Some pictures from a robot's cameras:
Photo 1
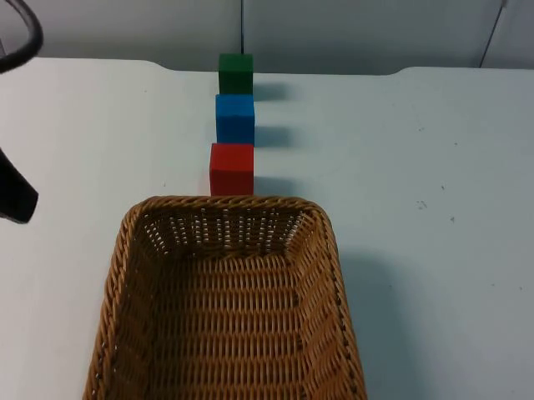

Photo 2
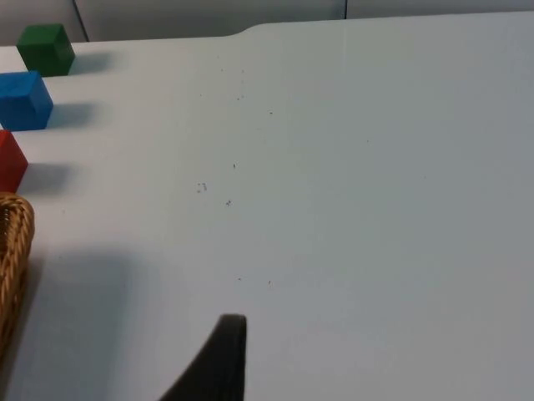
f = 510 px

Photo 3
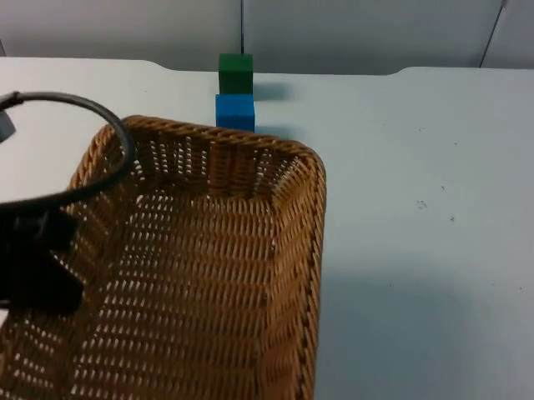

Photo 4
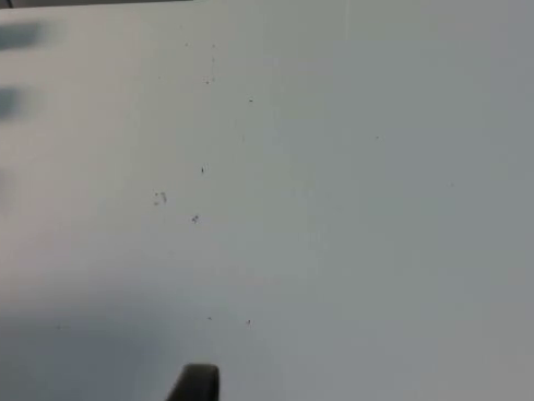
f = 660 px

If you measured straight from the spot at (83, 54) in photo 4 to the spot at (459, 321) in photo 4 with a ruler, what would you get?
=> They're about 45.6 cm apart.
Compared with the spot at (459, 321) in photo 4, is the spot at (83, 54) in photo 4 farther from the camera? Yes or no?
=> Yes
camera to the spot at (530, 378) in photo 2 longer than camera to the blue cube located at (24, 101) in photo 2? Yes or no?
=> No
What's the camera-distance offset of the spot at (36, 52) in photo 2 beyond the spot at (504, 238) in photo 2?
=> 19.5 cm farther.
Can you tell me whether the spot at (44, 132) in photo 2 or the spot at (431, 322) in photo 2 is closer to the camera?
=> Closer: the spot at (431, 322) in photo 2
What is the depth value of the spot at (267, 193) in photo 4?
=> Its depth is about 53.7 cm.
